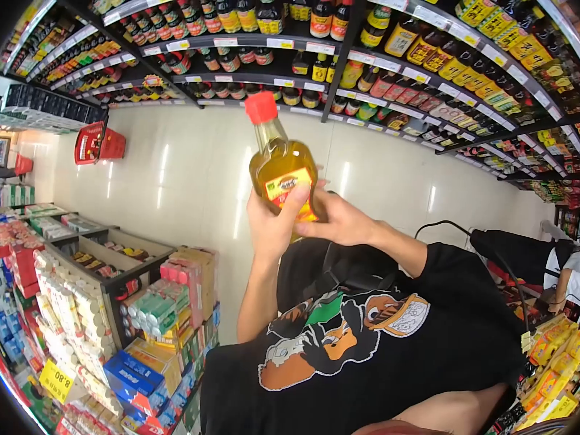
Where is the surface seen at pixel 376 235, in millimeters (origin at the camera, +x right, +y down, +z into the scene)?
(135, 28, 332)

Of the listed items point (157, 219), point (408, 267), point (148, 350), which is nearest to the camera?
point (408, 267)

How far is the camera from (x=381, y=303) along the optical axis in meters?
0.309

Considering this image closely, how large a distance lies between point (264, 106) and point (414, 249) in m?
0.325

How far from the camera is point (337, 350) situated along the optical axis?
239 mm

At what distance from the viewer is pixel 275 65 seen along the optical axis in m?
0.846

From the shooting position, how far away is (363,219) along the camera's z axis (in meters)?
0.334

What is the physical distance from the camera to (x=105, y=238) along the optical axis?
1.216 meters

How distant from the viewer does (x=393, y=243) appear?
33.6cm

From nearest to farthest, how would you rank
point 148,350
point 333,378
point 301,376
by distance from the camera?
point 333,378, point 301,376, point 148,350

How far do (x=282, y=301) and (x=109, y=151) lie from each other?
157.3cm

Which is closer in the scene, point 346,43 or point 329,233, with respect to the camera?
point 329,233

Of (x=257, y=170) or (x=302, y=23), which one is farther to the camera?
(x=302, y=23)

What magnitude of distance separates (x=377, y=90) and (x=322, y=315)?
891mm

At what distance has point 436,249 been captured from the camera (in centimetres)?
34.4

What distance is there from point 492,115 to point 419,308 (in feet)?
2.997

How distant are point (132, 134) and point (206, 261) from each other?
47.76 inches

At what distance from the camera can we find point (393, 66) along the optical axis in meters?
0.571

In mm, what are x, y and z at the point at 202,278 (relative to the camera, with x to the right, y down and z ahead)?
(-495, 346, 1165)

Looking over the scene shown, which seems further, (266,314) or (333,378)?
(266,314)

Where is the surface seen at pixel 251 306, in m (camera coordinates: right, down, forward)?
(-0.067, 0.153, 0.355)

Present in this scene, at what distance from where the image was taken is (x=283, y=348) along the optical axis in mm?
305

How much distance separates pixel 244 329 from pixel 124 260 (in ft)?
3.580
